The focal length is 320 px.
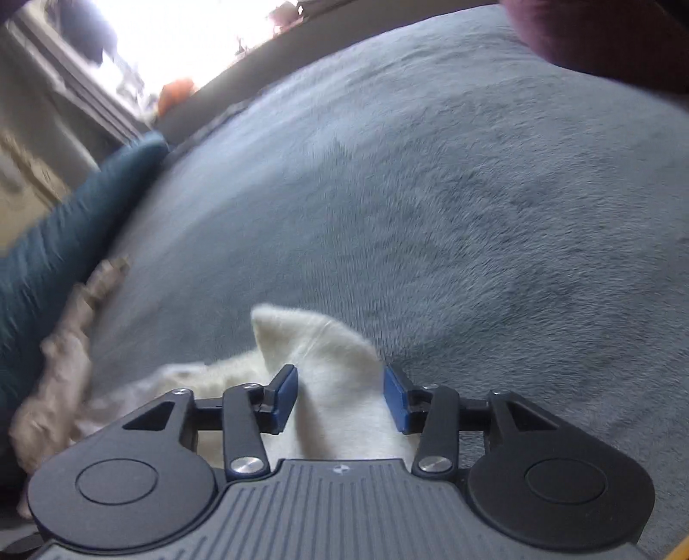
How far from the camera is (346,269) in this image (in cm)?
22.4

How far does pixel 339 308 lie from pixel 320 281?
32 mm

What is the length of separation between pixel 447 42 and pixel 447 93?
26.1 cm

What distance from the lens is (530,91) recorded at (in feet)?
0.79

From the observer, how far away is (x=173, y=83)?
1.39 m

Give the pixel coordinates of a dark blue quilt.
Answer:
(64, 232)

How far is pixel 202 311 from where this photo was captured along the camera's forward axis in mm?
287

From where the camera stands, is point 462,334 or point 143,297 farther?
point 143,297

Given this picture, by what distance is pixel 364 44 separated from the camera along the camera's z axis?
666mm

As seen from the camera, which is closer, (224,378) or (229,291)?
(224,378)

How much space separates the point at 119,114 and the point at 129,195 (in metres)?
1.01

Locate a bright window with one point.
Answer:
(172, 38)

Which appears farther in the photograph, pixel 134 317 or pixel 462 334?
pixel 134 317

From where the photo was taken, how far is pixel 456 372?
0.489 ft

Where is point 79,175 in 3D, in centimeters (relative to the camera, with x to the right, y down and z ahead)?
(-146.0, -66.0, 123.2)

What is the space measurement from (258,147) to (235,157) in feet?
0.22

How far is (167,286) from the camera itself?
359 millimetres

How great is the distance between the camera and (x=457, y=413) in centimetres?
7.8

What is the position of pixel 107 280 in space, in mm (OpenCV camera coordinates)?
(-470, -28, 511)
